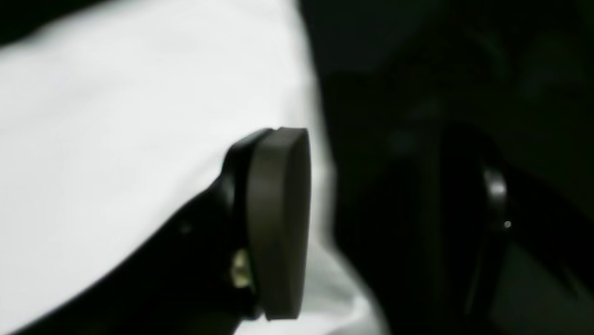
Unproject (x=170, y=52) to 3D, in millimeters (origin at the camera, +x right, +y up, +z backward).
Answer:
(-40, 37, -153)

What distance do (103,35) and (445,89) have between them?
11.2 cm

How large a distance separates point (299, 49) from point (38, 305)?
0.410ft

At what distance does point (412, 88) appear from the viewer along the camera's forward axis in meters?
0.137

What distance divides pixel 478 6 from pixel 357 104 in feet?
0.158

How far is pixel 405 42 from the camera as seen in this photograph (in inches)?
5.39

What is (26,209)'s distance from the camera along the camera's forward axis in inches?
6.61

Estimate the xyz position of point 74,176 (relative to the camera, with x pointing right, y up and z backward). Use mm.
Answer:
(-73, -3, -164)

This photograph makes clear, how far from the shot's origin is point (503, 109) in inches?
5.13

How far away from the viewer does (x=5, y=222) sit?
0.170 meters

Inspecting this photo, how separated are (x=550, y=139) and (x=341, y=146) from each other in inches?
2.56

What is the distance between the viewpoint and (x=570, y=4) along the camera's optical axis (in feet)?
0.409

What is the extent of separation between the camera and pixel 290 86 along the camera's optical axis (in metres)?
0.146

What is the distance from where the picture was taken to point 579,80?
125mm

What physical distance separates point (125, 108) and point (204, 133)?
0.028 m

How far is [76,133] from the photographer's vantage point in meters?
0.162

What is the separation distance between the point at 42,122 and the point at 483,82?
0.145 meters

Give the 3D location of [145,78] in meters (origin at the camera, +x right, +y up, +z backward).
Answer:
(-0.048, 0.029, -0.156)
